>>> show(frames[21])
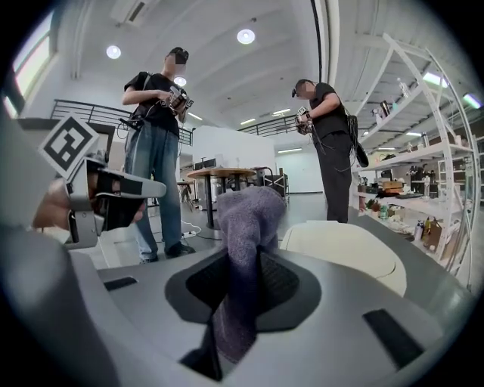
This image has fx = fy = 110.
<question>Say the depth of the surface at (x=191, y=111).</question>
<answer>5781 millimeters.</answer>
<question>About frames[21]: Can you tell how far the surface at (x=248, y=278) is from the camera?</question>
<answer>80 millimeters.</answer>
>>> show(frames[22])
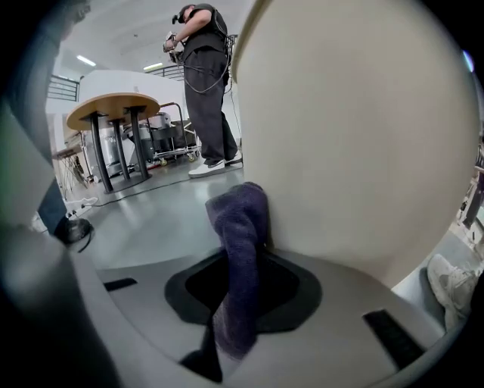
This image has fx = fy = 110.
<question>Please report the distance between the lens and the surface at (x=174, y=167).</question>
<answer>1360 millimeters.</answer>
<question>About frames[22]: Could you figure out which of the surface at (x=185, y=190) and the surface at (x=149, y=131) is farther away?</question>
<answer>The surface at (x=149, y=131).</answer>
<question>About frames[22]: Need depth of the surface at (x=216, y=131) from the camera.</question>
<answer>754 millimeters.</answer>
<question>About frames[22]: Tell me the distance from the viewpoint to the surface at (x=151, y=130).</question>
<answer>1213 millimeters.</answer>
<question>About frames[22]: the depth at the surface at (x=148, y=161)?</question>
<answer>1397 millimeters.</answer>
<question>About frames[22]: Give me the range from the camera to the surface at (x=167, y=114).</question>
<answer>1871 millimeters.</answer>
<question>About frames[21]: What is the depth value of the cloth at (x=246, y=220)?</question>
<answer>90 millimeters.</answer>
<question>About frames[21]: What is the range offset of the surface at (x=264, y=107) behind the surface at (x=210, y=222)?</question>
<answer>4573 millimeters.</answer>
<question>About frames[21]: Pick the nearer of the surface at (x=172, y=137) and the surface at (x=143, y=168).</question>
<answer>The surface at (x=143, y=168).</answer>
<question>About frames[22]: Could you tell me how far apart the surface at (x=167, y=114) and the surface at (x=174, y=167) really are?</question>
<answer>1551 millimeters.</answer>
